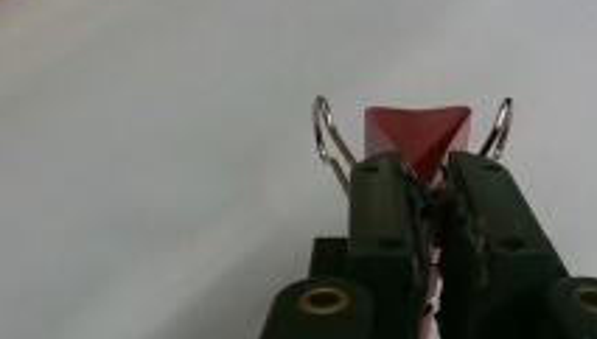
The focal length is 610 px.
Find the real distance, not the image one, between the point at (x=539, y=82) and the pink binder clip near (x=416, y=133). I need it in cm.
14.8cm
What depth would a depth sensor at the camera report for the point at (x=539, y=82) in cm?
22.7cm
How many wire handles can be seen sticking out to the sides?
There are two wire handles.
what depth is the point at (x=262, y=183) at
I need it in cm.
20.8cm
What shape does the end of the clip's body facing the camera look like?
It looks like a triangle pointing downward.
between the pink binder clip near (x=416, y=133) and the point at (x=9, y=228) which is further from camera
the point at (x=9, y=228)
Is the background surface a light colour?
Yes, the background is a light greyish white.
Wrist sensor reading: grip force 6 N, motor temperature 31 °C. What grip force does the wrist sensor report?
The reported grip force is 6 N.
